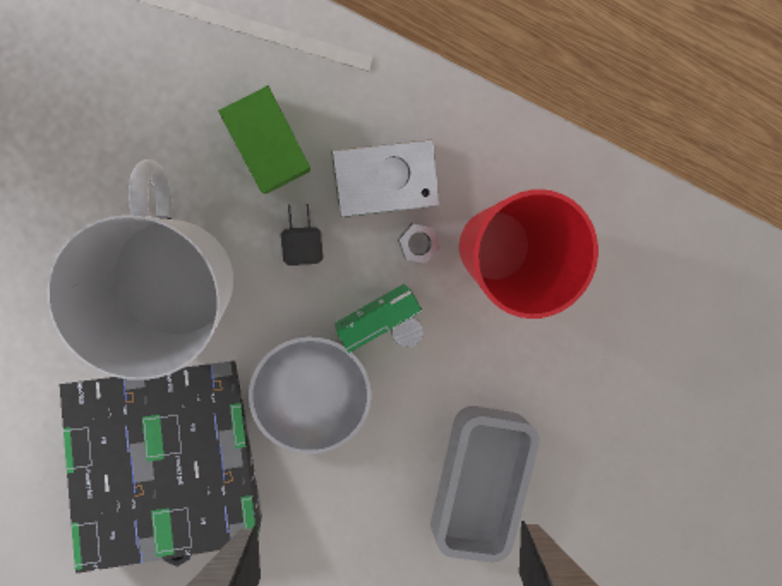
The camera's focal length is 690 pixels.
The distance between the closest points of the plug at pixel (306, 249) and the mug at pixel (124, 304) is 1.4 in.
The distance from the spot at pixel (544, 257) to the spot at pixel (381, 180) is 5.0 in.
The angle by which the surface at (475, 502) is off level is 0 degrees.
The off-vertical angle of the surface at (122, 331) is 2 degrees.
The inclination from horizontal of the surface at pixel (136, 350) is 88 degrees.
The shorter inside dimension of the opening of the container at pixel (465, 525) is 1.9 in.
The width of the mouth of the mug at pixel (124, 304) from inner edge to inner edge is 3.5 in.
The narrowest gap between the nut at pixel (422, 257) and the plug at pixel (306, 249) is 2.2 in.
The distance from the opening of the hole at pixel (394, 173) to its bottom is 0.4 in.
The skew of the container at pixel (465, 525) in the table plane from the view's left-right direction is 78 degrees.
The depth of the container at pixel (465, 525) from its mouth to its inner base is 0.9 in.
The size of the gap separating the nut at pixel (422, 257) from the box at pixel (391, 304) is 0.7 in.
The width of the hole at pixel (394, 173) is 0.9 in.
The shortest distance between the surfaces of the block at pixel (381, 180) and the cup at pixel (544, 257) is 1.0 in.
